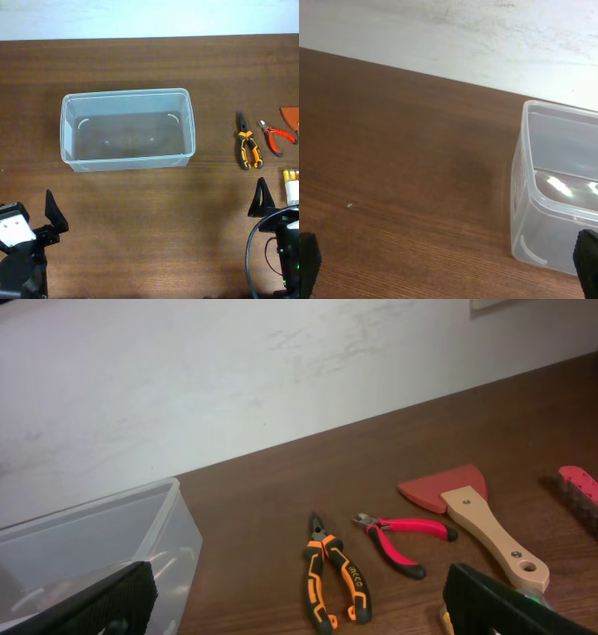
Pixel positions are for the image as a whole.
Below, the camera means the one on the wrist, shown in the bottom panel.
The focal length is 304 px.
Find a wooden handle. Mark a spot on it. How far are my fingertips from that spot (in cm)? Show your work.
Where the fingertips would meet: pixel (295, 577), depth ≈ 9.5 cm
Wooden handle: pixel (476, 513), depth ≈ 29.6 cm
Forward = object depth − fingertip depth = 29.6 − 9.5 = 20.1 cm
Right of the fingertips ≈ 17.8 cm
Down from the fingertips ≈ 1.2 cm
Distance = √(forward² + right² + down²) = √(20.1² + 17.8² + 1.2²) = 26.9 cm
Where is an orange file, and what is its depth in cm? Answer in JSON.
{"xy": [581, 489], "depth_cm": 28.0}
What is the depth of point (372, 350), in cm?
56.0
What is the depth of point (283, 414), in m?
0.617
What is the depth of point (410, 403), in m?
0.612
